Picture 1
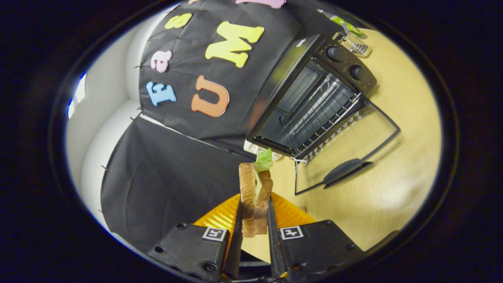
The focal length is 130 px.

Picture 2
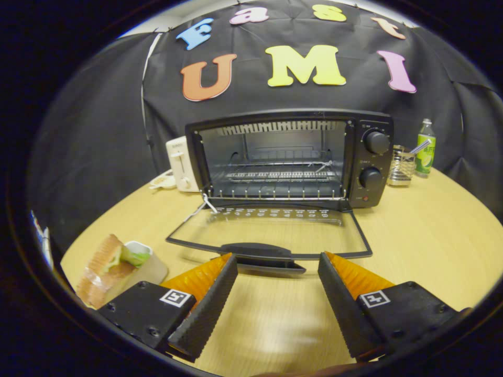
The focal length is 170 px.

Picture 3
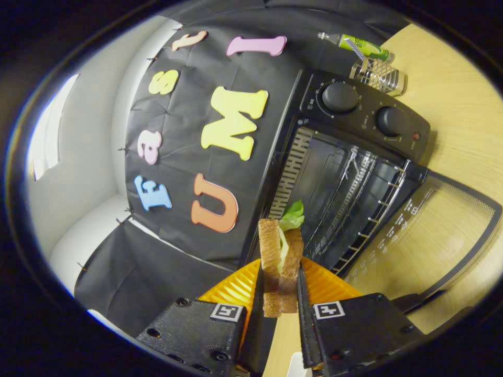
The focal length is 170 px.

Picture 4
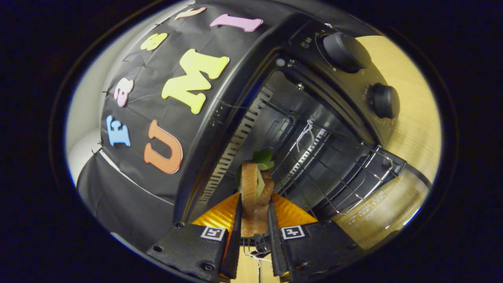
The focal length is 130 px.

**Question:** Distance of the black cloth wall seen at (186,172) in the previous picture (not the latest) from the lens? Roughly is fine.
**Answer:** About 35 inches.

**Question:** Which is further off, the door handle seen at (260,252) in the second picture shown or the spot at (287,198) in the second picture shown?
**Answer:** The spot at (287,198) in the second picture shown is the farther one.

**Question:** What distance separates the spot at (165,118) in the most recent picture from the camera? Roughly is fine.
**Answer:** The camera is 21 inches from the spot at (165,118) in the most recent picture.

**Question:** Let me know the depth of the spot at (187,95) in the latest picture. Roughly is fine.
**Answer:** 20 inches.

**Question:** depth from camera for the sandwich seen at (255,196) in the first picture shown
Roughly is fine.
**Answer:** I'd estimate 5 inches.

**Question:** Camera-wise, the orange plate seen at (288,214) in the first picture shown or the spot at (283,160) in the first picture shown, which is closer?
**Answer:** Pretty sure it's the orange plate seen at (288,214) in the first picture shown.

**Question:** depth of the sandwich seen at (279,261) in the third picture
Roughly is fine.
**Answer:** The sandwich seen at (279,261) in the third picture sits about 4 inches away.

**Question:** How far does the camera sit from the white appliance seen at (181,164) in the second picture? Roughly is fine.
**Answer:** It's about 15 inches away.

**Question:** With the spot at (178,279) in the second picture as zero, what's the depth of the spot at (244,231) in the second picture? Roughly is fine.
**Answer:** My estimate is 6 inches.

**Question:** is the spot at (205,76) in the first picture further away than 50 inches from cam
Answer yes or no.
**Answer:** No.

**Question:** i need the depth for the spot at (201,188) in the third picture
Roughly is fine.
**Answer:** I'd say 34 inches.

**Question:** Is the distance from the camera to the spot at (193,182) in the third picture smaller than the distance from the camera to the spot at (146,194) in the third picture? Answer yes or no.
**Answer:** Yes.

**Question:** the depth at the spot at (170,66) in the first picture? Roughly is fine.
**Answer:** Somewhere near 24 inches.

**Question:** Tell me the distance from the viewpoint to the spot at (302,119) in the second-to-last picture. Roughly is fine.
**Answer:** That's 6 inches.

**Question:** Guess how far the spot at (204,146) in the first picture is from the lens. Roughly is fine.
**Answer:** Roughly 40 inches from the viewpoint.

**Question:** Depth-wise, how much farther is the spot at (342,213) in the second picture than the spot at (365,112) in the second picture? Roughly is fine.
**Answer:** That's about 3 inches.

